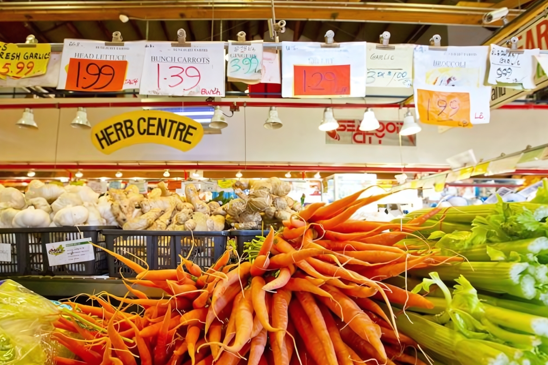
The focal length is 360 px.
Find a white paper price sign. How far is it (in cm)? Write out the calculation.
Position in the image: (101, 65)
Opposite edges: (59, 68), (142, 62)
Size in pixels = sqrt((142 - 59)^2 + (68 - 62)^2) = 83 px
Physical size ≈ 28.9 cm
Depth = focal length * physical size / size in pixels = 360 * 28.9 / 83 = 125.3 cm
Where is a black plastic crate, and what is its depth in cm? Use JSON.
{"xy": [37, 251], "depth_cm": 115.4}
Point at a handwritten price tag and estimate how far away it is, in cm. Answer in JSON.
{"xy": [17, 60], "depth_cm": 131.2}
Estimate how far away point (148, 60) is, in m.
1.264
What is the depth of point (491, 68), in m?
1.288
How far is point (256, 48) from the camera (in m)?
1.284
